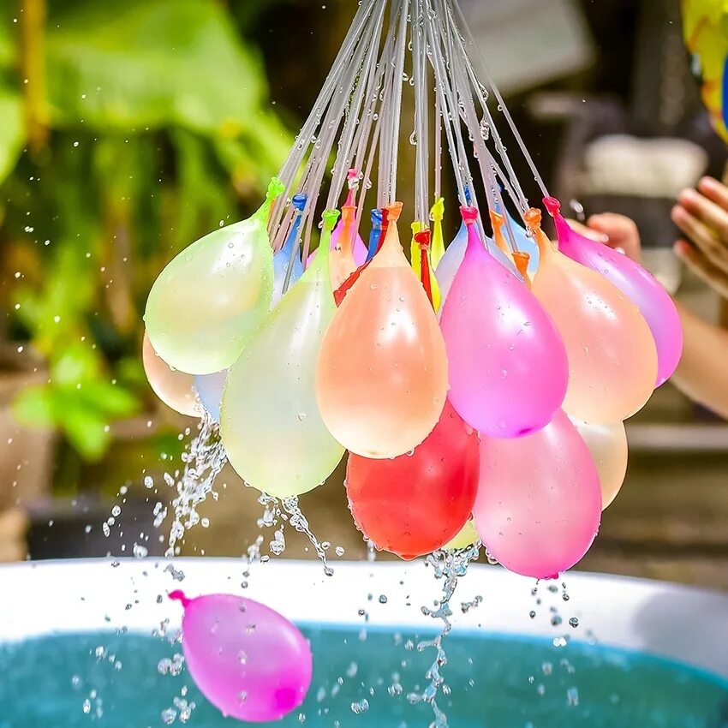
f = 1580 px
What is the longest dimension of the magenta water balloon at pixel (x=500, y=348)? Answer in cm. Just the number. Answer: 8.8
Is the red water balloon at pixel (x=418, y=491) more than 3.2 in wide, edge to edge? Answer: No.
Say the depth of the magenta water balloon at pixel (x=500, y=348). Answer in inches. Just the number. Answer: 23.3
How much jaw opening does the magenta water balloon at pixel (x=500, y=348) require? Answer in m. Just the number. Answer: 0.042
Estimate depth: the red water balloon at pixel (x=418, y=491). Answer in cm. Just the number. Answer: 62.9
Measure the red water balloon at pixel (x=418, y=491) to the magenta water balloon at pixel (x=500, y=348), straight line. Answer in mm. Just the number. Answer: 74
